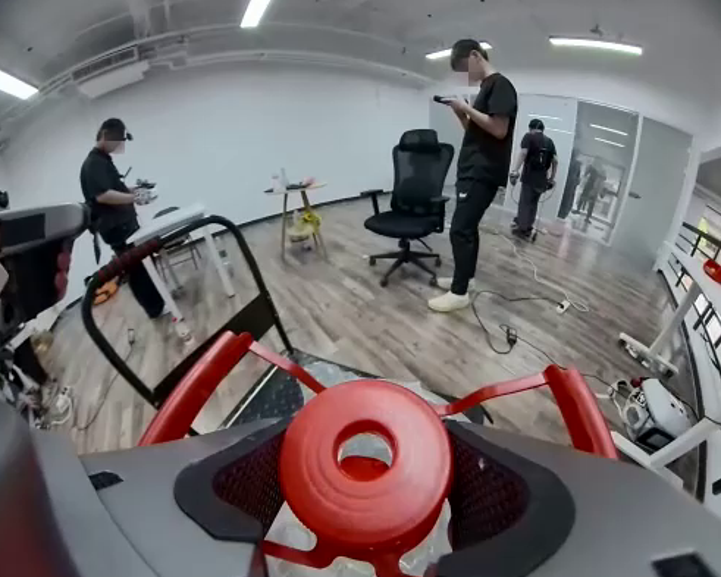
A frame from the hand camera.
The depth of the point at (403, 182) is 178 cm.
The distance between the lens and the point at (485, 379) is 93 cm.
Of the point at (555, 247) and the point at (248, 363), the one nearer the lens is the point at (248, 363).
